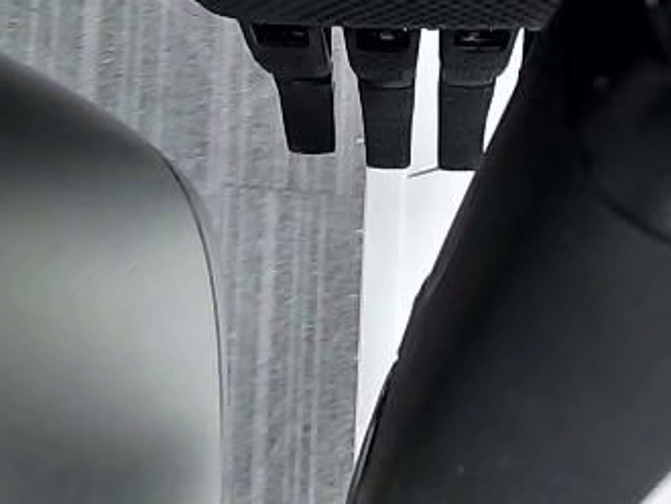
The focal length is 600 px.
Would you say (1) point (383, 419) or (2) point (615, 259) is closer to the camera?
(2) point (615, 259)

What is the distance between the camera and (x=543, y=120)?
4.3 centimetres

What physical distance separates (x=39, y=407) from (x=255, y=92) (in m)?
0.552

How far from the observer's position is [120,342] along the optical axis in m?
0.102

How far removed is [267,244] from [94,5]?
26.3cm

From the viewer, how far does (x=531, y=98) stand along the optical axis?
0.146 feet

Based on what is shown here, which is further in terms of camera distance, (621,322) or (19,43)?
(19,43)

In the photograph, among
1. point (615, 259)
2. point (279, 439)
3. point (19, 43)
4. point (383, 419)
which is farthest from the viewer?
point (279, 439)

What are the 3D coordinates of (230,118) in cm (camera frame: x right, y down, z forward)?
(-10.0, -13.1, 60.5)

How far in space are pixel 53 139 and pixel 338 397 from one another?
0.587 m

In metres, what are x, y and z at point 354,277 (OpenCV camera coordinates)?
(0.022, 0.026, 0.652)

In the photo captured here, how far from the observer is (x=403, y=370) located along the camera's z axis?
0.205 feet

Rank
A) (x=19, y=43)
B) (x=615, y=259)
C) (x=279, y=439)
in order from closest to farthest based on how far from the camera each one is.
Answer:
1. (x=615, y=259)
2. (x=19, y=43)
3. (x=279, y=439)

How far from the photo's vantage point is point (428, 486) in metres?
0.066

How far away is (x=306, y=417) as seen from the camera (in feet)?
2.077

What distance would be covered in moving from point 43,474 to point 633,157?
8.8cm

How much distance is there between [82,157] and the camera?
0.087 metres

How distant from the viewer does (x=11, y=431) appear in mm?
90

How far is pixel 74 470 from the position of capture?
0.315 ft

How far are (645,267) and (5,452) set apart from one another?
85 millimetres

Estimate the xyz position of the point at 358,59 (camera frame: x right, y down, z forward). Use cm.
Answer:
(0.5, -4.2, 13.0)

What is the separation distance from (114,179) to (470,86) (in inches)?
3.16
